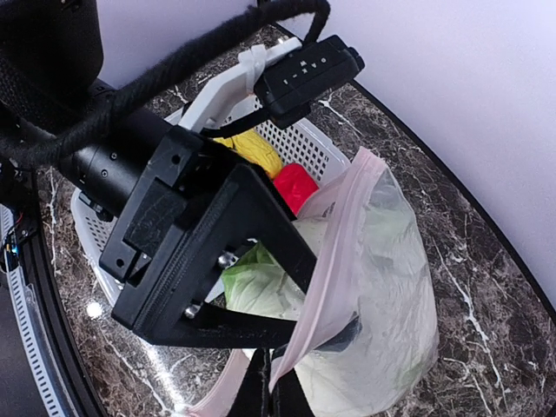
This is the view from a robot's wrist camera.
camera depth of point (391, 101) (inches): 21
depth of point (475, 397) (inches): 12
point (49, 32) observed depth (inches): 3
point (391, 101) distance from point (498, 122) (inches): 9
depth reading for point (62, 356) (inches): 15
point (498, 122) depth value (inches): 14
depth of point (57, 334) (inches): 15
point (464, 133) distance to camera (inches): 17
